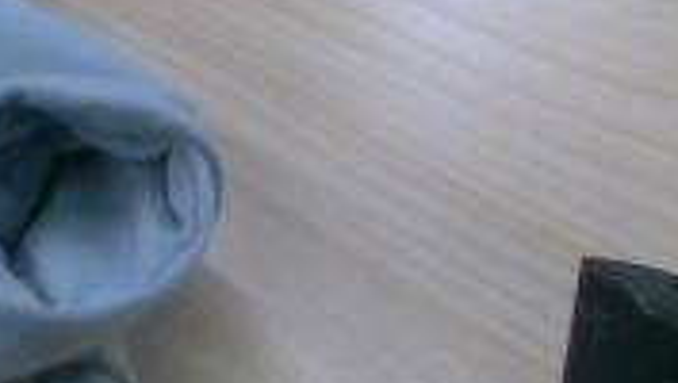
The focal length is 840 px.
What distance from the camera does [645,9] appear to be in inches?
9.03

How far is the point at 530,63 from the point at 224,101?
73 mm

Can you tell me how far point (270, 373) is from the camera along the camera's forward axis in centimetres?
14.9

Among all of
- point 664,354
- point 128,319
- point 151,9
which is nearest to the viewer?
point 664,354

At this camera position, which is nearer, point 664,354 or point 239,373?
point 664,354

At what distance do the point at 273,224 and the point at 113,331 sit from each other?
59mm

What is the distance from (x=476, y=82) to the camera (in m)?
0.210

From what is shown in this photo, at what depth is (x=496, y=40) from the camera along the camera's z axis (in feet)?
0.728

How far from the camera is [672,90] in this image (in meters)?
0.207

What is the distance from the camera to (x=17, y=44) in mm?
172

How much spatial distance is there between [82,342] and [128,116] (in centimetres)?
3.9

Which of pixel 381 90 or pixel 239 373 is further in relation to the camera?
pixel 381 90

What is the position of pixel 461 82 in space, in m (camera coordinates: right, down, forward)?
(0.027, -0.025, 0.210)

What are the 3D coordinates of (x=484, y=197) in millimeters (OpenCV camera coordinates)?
(29, 2, 182)

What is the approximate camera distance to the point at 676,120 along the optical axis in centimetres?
20.0

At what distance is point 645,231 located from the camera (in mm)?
177

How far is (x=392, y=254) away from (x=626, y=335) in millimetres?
80

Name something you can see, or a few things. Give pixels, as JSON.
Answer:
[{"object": "cloth", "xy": [74, 212]}]
